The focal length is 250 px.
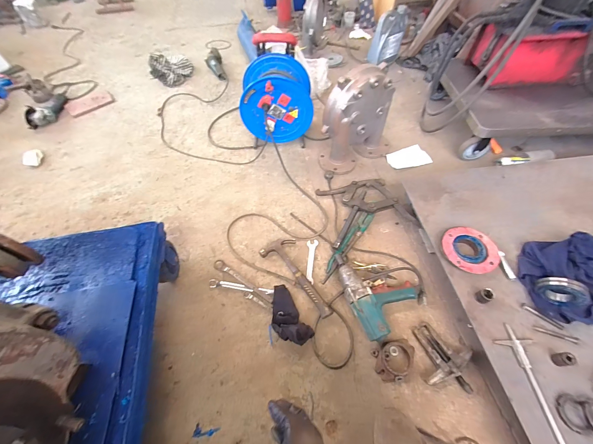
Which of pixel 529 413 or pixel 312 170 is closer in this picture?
pixel 529 413

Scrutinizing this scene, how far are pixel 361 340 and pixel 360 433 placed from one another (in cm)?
21.6

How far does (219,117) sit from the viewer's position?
1.362 meters

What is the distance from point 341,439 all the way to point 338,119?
995mm

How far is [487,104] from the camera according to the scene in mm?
1073

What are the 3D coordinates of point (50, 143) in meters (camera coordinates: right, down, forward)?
(-1.266, -0.406, 1.291)

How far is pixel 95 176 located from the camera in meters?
1.129

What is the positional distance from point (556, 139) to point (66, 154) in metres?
2.366

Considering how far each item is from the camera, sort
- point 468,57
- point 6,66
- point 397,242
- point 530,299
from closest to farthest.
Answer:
point 530,299 → point 397,242 → point 468,57 → point 6,66

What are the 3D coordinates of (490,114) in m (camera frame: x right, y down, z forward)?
(0.833, -0.461, 1.074)

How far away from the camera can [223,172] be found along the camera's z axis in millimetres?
1133

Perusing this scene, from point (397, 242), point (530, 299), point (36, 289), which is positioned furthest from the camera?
point (397, 242)

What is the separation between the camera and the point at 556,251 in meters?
0.729

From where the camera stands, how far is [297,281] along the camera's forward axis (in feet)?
2.715

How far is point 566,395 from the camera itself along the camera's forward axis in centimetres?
56.9

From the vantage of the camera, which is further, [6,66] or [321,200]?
[6,66]

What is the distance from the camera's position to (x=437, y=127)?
1.182 meters

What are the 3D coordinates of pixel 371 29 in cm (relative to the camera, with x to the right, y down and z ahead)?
(57.7, -149.5, 194.0)

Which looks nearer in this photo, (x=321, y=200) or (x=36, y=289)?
(x=36, y=289)

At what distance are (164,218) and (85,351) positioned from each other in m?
0.552

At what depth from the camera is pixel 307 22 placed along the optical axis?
60.51 inches

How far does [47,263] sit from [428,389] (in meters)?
1.057

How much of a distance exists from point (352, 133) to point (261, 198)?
457mm
